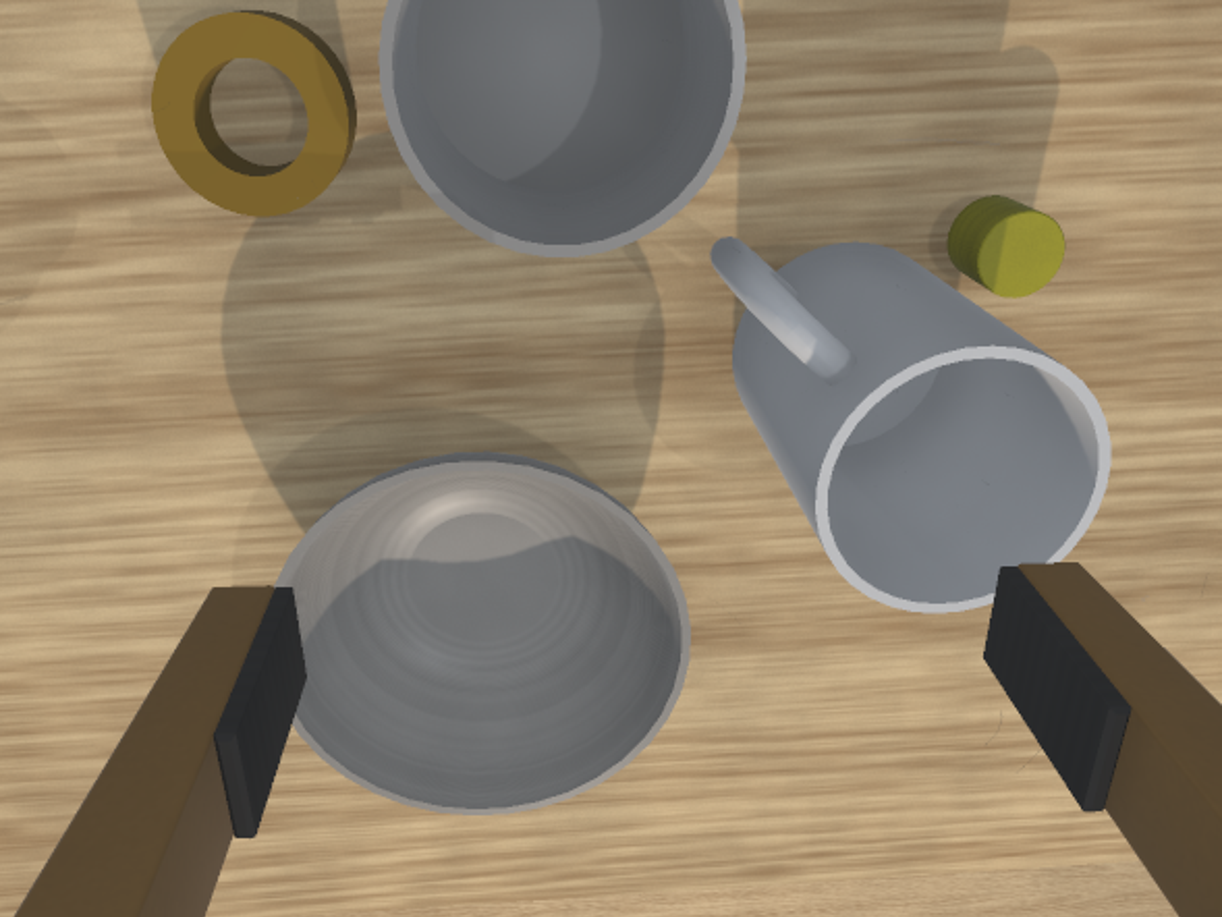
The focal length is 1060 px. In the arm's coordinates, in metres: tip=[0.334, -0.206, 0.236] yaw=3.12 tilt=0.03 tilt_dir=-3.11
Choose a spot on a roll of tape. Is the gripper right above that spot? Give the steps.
Roll of tape: at (200, 133)
Spot straight below the gripper: (565, 255)
Error right in the image ≈ -0.102 m
Error up in the image ≈ 0.023 m
Image right, in the arm's axes = (cos(yaw), sin(yaw)) = (cos(3.12), sin(3.12)) = (-1.000, 0.022)
Image up, in the arm's axes = (-sin(yaw), cos(yaw)) = (-0.022, -1.000)
Move = error right × image right + error up × image up = -0.102 × (-1.000, 0.022) + 0.023 × (-0.022, -1.000) = (0.101, -0.025) m
New position = tip + move = (0.334, -0.206) + (0.101, -0.025) = (0.435, -0.231) m
Distance to move = √(0.101² + (-0.025)²) = 0.104 m
Lined up (within 0.02 m)? 0.104 ≥ 0.02, so no
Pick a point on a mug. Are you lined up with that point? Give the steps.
Mug: at (563, 113)
Spot straight below the gripper: (565, 255)
Error right in the image ≈ 0.003 m
Error up in the image ≈ 0.024 m
Image right, in the arm's axes = (cos(yaw), sin(yaw)) = (cos(3.12), sin(3.12)) = (-1.000, 0.022)
Image up, in the arm's axes = (-sin(yaw), cos(yaw)) = (-0.022, -1.000)
Move = error right × image right + error up × image up = 0.003 × (-1.000, 0.022) + 0.024 × (-0.022, -1.000) = (-0.004, -0.024) m
New position = tip + move = (0.334, -0.206) + (-0.004, -0.024) = (0.330, -0.230) m
Distance to move = √((-0.004)² + (-0.024)²) = 0.024 m
Lined up (within 0.02 m)? 0.024 ≥ 0.02, so no
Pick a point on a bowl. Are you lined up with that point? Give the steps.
Bowl: at (484, 633)
Spot straight below the gripper: (565, 255)
Error right in the image ≈ -0.030 m
Error up in the image ≈ -0.161 m
Image right, in the arm's axes = (cos(yaw), sin(yaw)) = (cos(3.12), sin(3.12)) = (-1.000, 0.022)
Image up, in the arm's axes = (-sin(yaw), cos(yaw)) = (-0.022, -1.000)
Move = error right × image right + error up × image up = -0.030 × (-1.000, 0.022) + (-0.161) × (-0.022, -1.000) = (0.034, 0.160) m
New position = tip + move = (0.334, -0.206) + (0.034, 0.160) = (0.368, -0.046) m
Distance to move = √(0.034² + 0.160²) = 0.164 m
Lined up (within 0.02 m)? 0.164 ≥ 0.02, so no
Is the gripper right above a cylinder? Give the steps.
Cylinder: at (1005, 245)
Spot straight below the gripper: (565, 255)
Error right in the image ≈ 0.136 m
Error up in the image ≈ -0.014 m
Image right, in the arm's axes = (cos(yaw), sin(yaw)) = (cos(3.12), sin(3.12)) = (-1.000, 0.022)
Image up, in the arm's axes = (-sin(yaw), cos(yaw)) = (-0.022, -1.000)
Move = error right × image right + error up × image up = 0.136 × (-1.000, 0.022) + (-0.014) × (-0.022, -1.000) = (-0.136, 0.017) m
New position = tip + move = (0.334, -0.206) + (-0.136, 0.017) = (0.198, -0.189) m
Distance to move = √((-0.136)² + 0.017²) = 0.137 m
Lined up (within 0.02 m)? 0.137 ≥ 0.02, so no
